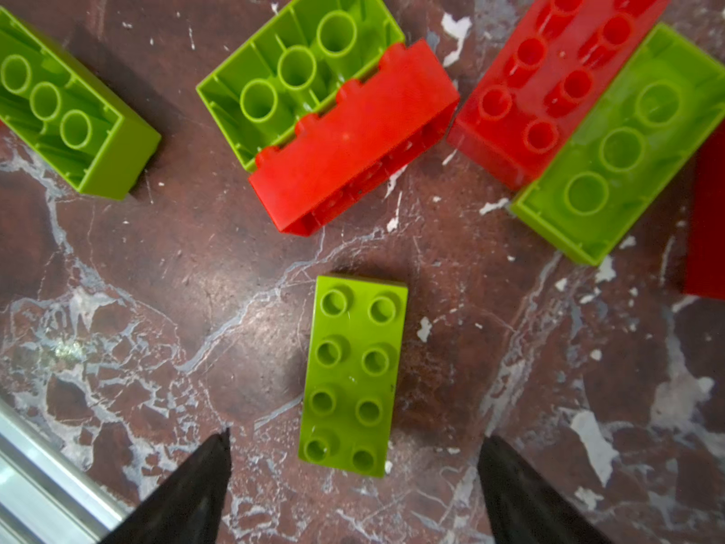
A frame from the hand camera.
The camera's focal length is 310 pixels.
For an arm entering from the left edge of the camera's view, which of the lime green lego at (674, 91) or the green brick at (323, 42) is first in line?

the green brick

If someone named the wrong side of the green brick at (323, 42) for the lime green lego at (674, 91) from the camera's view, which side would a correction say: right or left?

right

